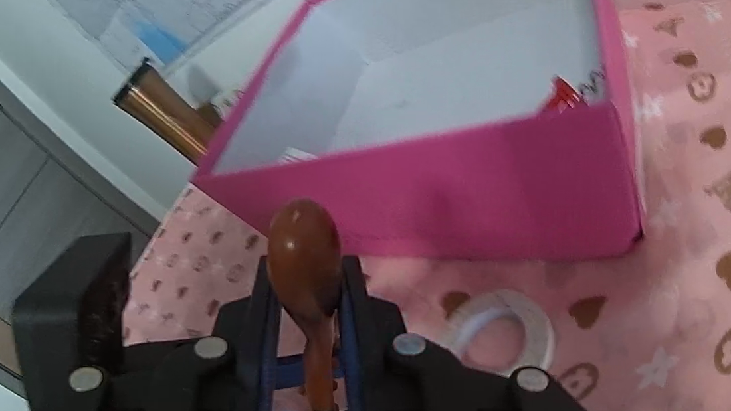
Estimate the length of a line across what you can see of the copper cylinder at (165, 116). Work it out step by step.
Real span ≈ 6.8 cm
Endpoints: (154, 132), (181, 96)
Span in the image = √((181 - 154)² + (132 - 96)²) = 45 px
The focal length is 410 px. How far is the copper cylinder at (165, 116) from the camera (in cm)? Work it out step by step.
Depth = focal length × real span / span in the image = 410 × 6.8 / 45 = 62.0 cm
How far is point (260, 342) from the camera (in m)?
0.08
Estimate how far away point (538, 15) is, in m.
0.29
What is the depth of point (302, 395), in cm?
23.1
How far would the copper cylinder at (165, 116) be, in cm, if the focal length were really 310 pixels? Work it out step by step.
Depth = focal length × real span / span in the image = 310 × 6.8 / 45 = 46.8 cm
